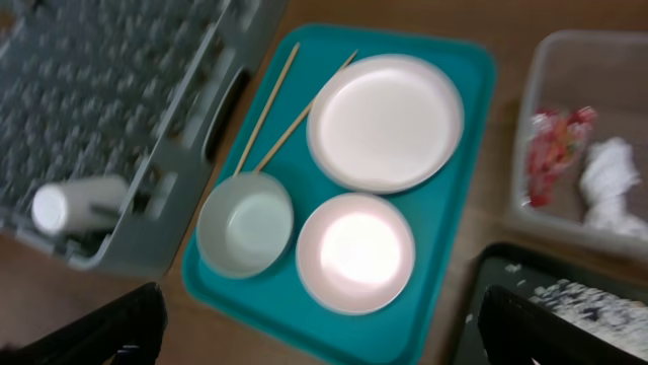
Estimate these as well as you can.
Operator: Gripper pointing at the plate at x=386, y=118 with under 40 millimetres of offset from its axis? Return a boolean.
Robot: false
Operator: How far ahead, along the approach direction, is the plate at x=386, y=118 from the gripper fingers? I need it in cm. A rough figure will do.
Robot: The plate at x=386, y=118 is 35 centimetres ahead.
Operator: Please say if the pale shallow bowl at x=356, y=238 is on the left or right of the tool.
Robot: Right, I think.
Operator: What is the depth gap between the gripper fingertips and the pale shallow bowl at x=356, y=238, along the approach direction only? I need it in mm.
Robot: The pale shallow bowl at x=356, y=238: 238 millimetres.
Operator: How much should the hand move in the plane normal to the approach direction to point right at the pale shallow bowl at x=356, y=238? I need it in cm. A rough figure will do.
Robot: You'd move 4 centimetres to the right and 14 centimetres down.
